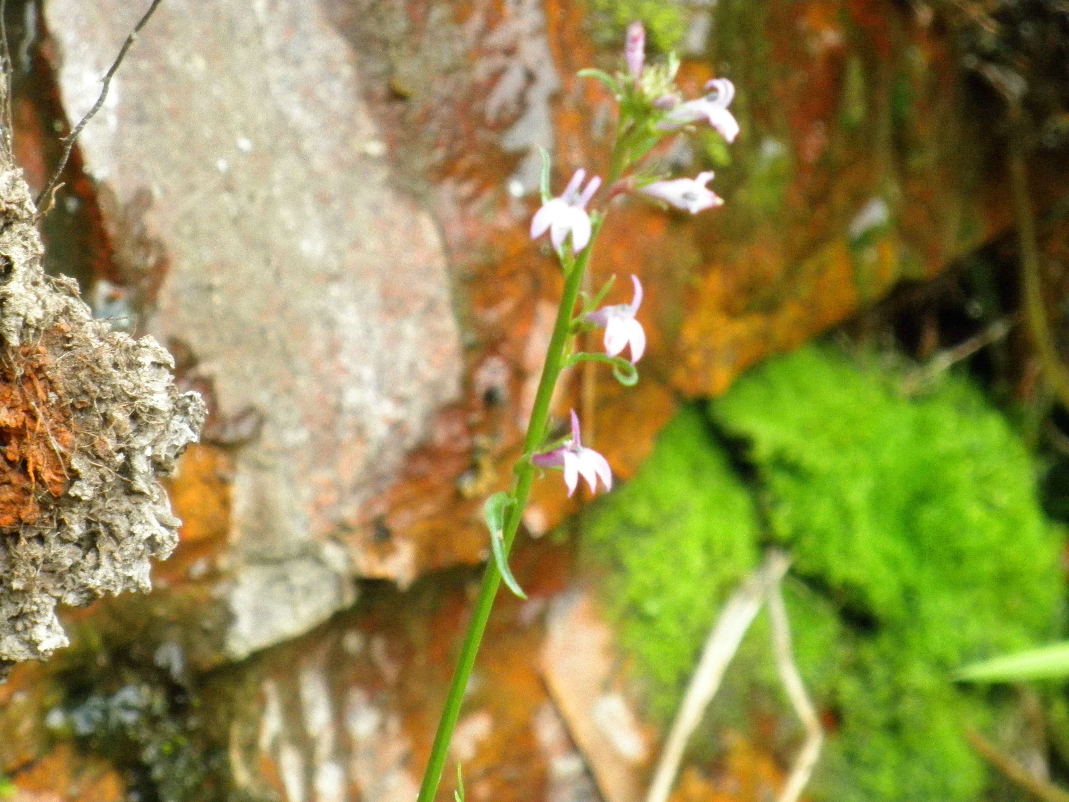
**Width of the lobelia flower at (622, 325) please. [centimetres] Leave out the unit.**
0.7

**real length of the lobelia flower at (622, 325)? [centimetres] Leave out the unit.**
1.2

